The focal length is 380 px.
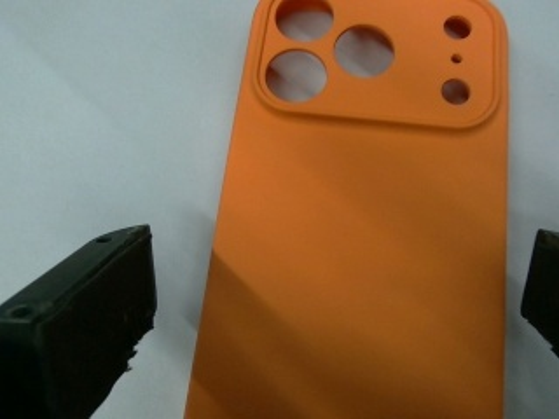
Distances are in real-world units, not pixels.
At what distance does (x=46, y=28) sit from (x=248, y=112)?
0.083 m

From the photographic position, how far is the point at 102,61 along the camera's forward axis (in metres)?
0.128

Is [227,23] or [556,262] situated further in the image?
[227,23]

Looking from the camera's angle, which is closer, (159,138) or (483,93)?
(483,93)

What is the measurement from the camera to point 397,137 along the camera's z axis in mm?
100

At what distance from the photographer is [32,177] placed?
0.123 m

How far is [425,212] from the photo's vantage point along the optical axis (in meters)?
0.096

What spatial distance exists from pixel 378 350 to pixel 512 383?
0.050 meters

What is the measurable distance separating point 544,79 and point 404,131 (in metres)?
0.054

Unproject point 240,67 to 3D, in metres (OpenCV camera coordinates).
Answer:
(-0.012, -0.046, 0.123)

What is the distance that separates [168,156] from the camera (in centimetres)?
12.0

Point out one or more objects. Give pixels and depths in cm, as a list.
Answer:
- white table (62, 112): 12.6 cm

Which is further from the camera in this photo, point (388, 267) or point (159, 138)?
point (159, 138)

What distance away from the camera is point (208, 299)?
8.3 cm

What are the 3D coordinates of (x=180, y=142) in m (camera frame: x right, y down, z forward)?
(-0.030, -0.021, 0.120)

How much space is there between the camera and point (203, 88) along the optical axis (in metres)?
0.123

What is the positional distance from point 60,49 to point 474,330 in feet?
0.498

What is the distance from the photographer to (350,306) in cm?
7.9
